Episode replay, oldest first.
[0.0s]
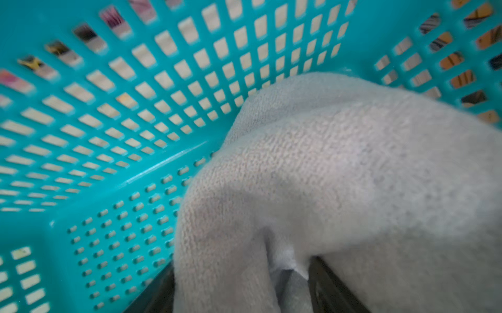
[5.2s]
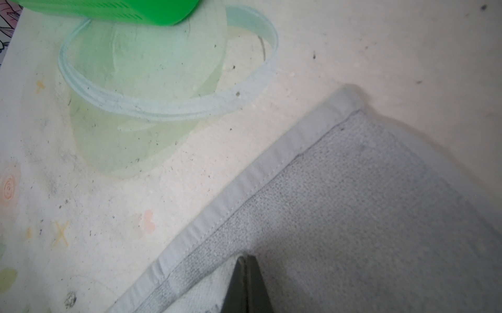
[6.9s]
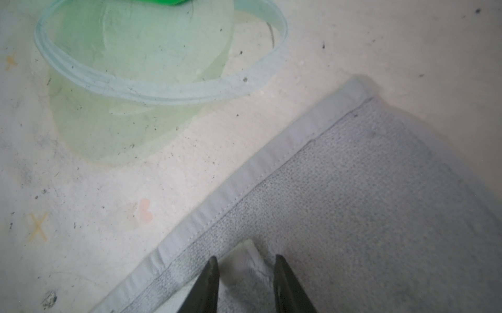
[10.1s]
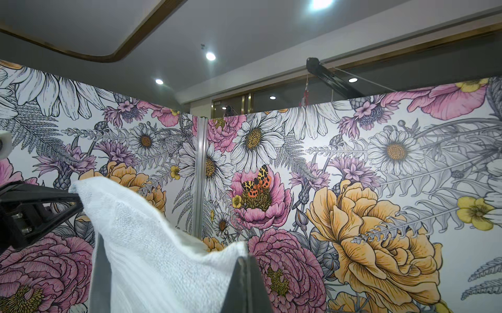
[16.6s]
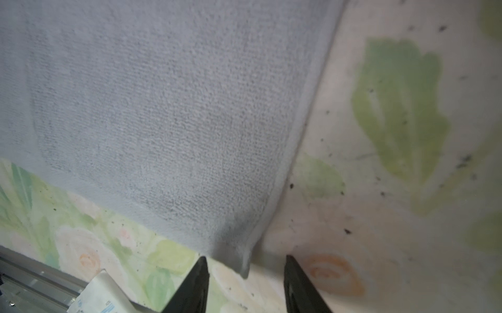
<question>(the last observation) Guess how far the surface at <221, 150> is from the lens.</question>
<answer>89 mm</answer>
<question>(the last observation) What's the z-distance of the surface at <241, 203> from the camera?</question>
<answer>95 mm</answer>
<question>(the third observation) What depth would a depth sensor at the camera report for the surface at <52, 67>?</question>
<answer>177 mm</answer>
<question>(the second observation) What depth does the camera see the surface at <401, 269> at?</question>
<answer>78 mm</answer>
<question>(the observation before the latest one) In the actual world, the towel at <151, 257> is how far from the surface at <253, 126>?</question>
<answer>698 mm</answer>
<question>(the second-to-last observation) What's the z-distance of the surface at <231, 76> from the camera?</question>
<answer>2605 mm</answer>
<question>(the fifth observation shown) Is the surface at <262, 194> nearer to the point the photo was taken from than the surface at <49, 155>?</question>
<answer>yep</answer>
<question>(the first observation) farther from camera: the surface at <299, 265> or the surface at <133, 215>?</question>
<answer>the surface at <133, 215></answer>
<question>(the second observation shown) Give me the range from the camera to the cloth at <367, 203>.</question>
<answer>85 mm</answer>
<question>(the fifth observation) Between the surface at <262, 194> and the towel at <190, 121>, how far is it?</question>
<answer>50 mm</answer>
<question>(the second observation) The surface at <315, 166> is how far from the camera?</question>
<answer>95 mm</answer>
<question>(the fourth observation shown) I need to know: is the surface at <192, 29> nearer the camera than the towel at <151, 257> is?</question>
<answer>nope</answer>
